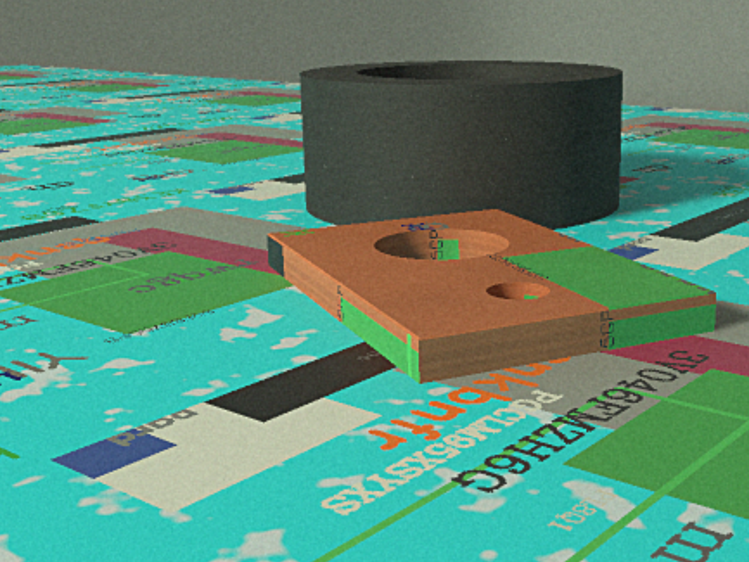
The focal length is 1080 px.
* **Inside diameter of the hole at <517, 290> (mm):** 15
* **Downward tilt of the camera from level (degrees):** 15
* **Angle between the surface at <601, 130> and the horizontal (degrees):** 90
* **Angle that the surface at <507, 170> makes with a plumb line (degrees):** 0
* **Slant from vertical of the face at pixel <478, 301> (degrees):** 89
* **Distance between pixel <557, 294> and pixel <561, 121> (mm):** 115
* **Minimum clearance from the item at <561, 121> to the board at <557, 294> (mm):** 4
